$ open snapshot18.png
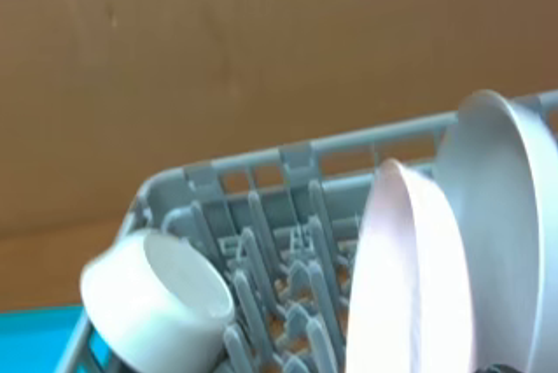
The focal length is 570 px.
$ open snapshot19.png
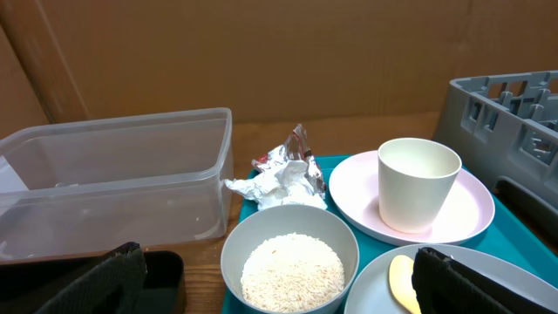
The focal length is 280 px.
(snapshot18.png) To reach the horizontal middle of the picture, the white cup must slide right.
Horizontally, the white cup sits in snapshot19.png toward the right.
